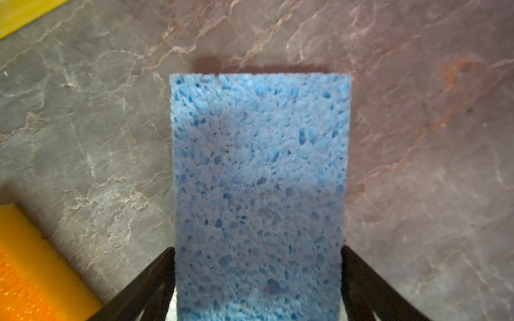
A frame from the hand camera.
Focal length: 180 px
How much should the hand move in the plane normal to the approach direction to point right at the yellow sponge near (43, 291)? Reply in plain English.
Roughly 10.3 cm left and 0.6 cm down.
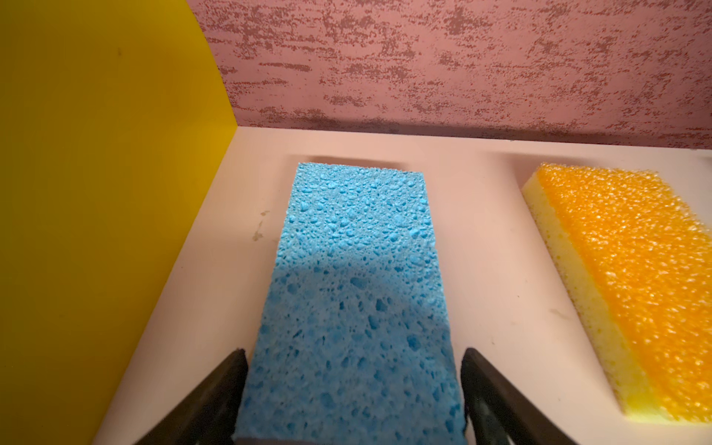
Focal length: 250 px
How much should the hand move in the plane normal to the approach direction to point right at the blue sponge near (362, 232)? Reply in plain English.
Roughly 0.4 cm right and 3.3 cm up.
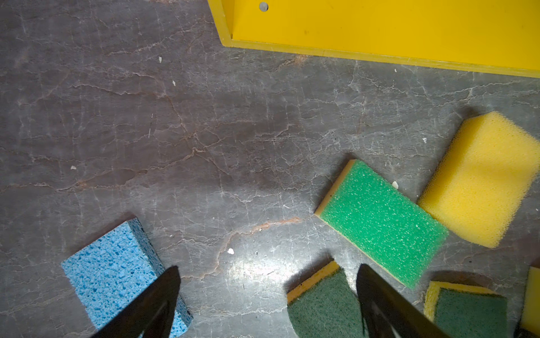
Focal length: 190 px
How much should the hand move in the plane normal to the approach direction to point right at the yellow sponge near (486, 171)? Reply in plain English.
Roughly 21.5 cm right and 0.0 cm up.
